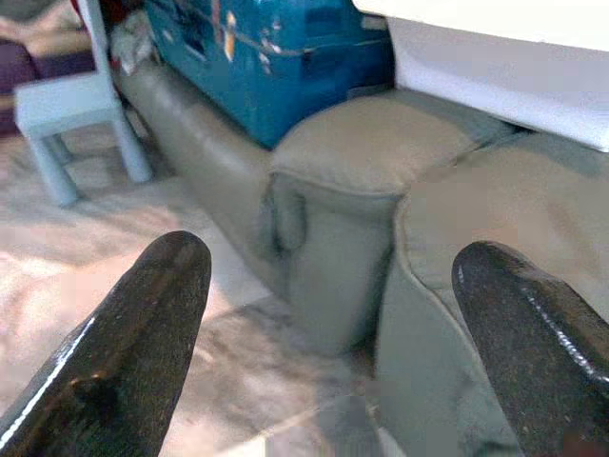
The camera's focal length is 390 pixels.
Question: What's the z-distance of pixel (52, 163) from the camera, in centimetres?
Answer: It's roughly 123 centimetres from the lens.

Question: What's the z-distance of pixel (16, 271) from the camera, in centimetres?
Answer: It's roughly 110 centimetres from the lens.

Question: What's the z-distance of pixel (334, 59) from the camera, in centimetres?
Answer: It's roughly 59 centimetres from the lens.

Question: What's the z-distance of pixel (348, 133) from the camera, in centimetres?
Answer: It's roughly 53 centimetres from the lens.

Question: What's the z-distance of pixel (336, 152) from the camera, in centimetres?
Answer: It's roughly 50 centimetres from the lens.

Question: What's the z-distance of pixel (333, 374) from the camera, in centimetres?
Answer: It's roughly 89 centimetres from the lens.

